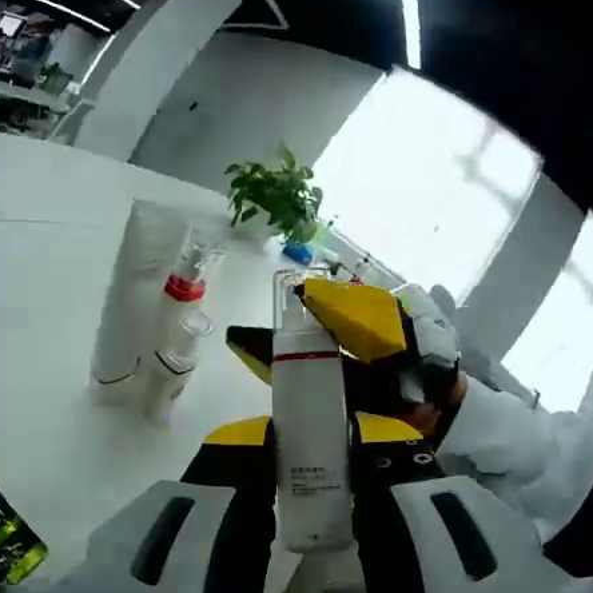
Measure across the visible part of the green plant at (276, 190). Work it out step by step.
True size ≈ 35.3 cm
Edges: (231, 181), (321, 199)
Size in the image = √((321 − 231)² + (199 − 181)²) = 92 px
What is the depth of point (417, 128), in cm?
223.5
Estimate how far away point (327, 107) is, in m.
2.40
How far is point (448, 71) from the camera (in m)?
1.95
